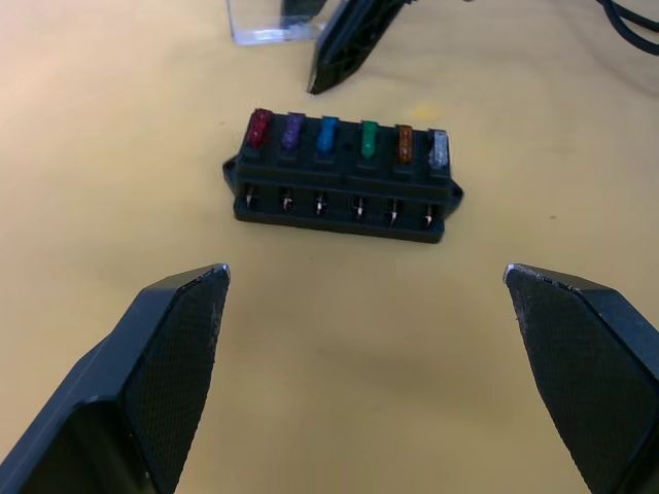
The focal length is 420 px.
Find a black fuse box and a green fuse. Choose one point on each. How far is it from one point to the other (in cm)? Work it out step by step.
Black fuse box: at (327, 174), depth ≈ 18.2 cm
Green fuse: at (369, 128), depth ≈ 19.0 cm
Difference across the image ≈ 2.9 cm
Depth difference = 19.0 − 18.2 = 0.8 cm
Distance = √(difference across the image² + depth difference²) = √(2.9² + 0.8²) = 3.0 cm
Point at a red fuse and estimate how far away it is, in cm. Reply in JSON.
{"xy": [262, 115], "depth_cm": 19.5}
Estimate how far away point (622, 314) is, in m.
0.069
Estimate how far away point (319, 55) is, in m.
0.236
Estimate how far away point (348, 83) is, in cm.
25.8
